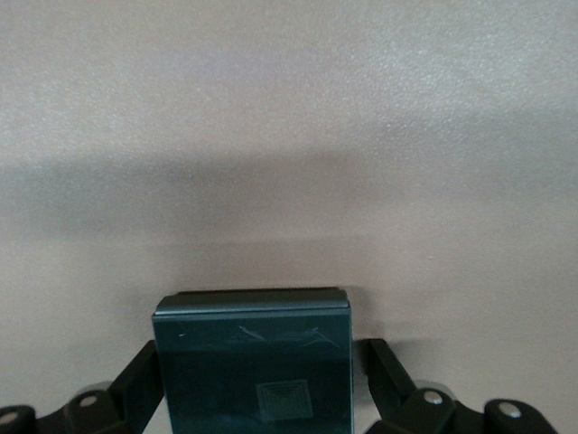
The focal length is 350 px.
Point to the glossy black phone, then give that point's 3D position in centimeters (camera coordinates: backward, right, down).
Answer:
(254,363), at (-12.9, -1.4, 5.3)

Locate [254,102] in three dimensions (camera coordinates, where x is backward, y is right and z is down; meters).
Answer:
(-0.124, -0.013, -0.041)

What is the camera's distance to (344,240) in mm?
134

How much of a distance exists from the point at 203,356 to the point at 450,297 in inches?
3.83

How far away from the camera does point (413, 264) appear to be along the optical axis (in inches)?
5.29

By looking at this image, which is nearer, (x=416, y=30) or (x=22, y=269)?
(x=416, y=30)

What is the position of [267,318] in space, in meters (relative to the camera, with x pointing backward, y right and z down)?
(-0.125, -0.008, 0.036)

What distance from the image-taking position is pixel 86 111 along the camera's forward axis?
127mm

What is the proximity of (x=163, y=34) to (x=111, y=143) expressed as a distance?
43 mm

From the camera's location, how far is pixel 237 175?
0.426ft

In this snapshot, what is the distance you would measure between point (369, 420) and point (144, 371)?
97 millimetres

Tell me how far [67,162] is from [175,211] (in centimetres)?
4.5

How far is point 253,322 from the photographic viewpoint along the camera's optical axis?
0.411 ft

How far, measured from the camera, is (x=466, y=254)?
0.133 metres

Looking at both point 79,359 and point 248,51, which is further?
point 79,359

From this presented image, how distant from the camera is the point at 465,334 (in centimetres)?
14.0

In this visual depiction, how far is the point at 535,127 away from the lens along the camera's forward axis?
12.1cm
